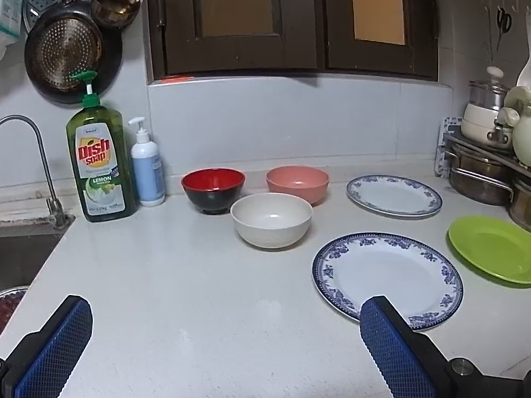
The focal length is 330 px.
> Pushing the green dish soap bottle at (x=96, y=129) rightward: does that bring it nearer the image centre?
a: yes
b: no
a: yes
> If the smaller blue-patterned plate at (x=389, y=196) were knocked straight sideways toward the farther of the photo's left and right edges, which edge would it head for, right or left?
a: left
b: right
a: left
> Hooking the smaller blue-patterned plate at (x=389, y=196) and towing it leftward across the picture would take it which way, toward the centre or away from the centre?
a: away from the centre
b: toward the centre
b: toward the centre
